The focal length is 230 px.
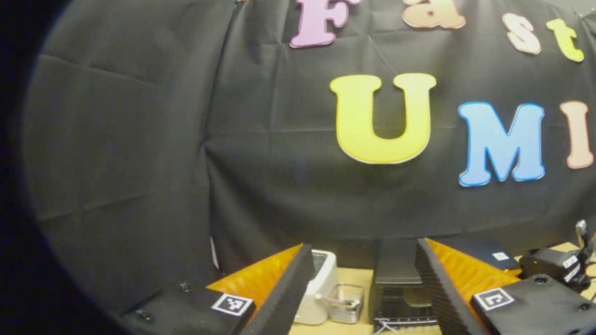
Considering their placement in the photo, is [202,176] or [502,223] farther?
[202,176]

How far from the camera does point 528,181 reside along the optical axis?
0.478 meters

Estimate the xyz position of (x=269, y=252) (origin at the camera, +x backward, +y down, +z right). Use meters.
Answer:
(-0.853, 0.380, -0.130)

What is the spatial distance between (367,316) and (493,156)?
2.211 feet

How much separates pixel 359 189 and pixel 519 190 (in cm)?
57.4

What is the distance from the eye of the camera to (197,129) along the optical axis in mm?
821

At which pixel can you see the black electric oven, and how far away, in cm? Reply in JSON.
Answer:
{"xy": [394, 279], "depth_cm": 38.5}

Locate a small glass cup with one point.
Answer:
(347, 303)

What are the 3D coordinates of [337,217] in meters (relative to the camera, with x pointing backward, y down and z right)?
(-0.734, 0.192, 0.123)

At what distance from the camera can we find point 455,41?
0.566 m

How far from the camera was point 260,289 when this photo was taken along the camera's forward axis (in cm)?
10.0

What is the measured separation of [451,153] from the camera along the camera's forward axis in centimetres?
59.8

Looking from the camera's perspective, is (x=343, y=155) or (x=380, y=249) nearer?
(x=380, y=249)

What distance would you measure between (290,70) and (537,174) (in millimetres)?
1041

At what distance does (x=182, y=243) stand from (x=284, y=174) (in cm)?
49.3

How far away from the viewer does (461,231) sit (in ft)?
1.899

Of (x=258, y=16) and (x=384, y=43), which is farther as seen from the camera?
(x=258, y=16)

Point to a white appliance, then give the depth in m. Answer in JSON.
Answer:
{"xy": [320, 288], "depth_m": 0.446}

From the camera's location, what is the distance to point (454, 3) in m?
0.531

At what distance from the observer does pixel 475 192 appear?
0.565m
